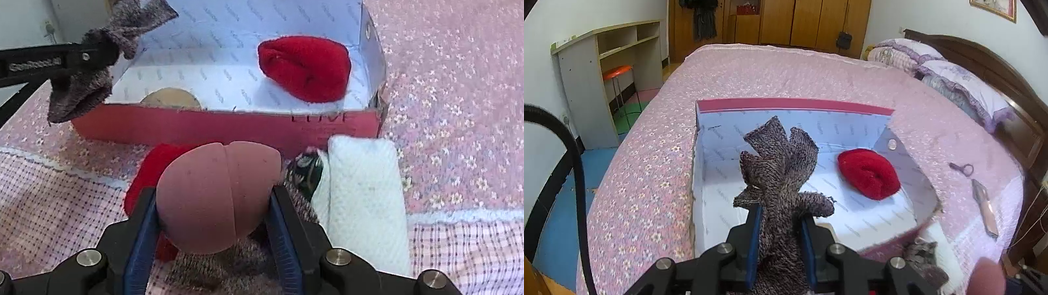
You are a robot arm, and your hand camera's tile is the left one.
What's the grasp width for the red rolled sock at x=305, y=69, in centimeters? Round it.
around 8 centimeters
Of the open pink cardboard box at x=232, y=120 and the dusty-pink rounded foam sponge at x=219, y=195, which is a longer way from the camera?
the open pink cardboard box
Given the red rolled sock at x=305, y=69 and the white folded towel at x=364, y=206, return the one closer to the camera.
the white folded towel
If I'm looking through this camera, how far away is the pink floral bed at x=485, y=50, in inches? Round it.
around 12 inches
